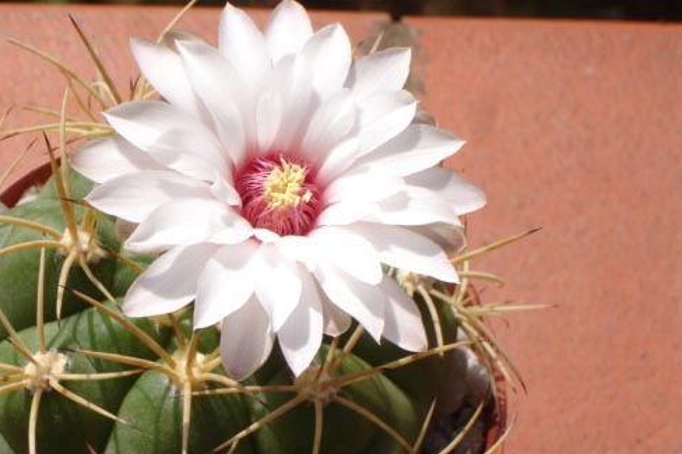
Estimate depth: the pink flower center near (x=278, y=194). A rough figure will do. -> Roughly 25 centimetres.
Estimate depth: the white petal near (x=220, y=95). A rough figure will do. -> Roughly 25 centimetres.
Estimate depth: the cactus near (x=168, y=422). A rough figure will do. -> Roughly 26 centimetres.
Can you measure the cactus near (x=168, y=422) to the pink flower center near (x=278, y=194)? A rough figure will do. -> Around 4 centimetres.
